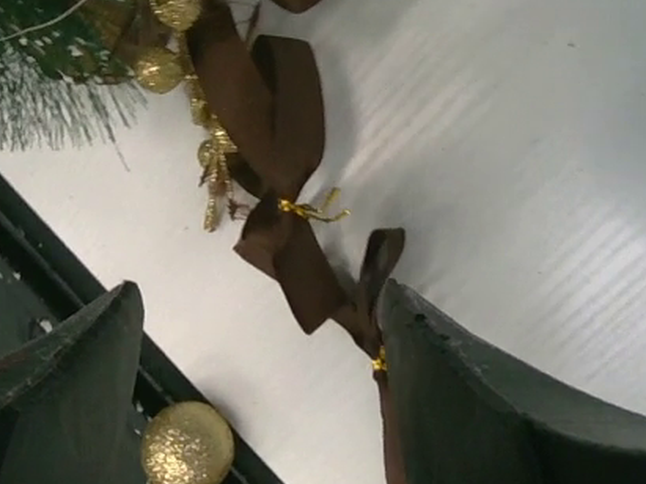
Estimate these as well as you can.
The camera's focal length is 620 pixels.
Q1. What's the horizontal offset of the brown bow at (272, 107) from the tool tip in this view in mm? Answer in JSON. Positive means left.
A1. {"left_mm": -2}

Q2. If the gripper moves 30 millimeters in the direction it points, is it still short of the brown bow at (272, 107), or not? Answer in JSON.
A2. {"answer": true}

